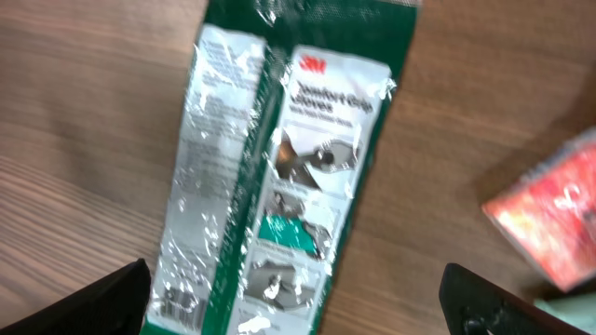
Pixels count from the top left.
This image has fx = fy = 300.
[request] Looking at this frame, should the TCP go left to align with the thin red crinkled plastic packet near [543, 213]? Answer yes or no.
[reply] No
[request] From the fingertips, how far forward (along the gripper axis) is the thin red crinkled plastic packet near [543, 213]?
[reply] 6.2 centimeters
